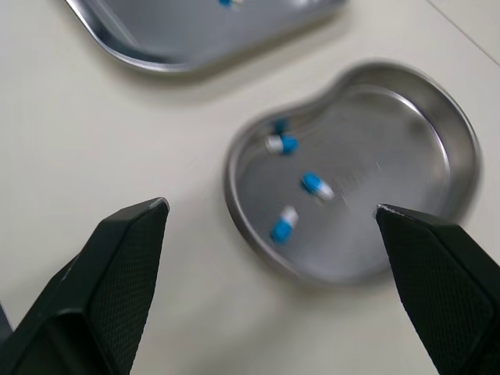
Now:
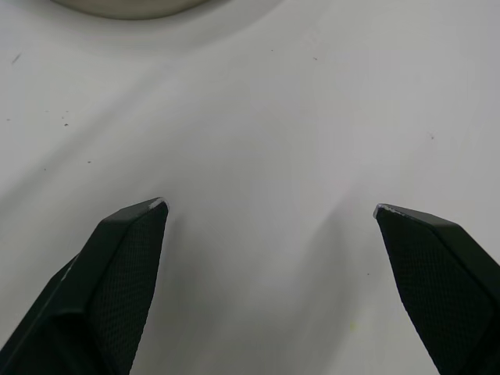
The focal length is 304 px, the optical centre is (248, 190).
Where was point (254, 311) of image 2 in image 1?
out of view
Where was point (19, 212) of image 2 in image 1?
out of view
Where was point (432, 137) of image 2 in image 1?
out of view
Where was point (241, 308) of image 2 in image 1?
out of view
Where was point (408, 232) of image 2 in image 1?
on the gripper
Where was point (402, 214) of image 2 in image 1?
on the gripper
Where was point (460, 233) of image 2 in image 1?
on the gripper
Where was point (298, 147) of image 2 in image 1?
out of view
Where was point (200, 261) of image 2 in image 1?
out of view
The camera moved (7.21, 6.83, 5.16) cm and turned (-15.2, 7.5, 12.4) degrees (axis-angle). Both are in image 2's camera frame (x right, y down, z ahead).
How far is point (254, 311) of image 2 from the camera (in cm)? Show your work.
Match in image 1: out of view, so can't triangulate
Depth by eye: about 10.9 cm
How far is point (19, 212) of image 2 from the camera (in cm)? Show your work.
Match in image 1: out of view, so can't triangulate
Depth by eye: about 10.1 cm
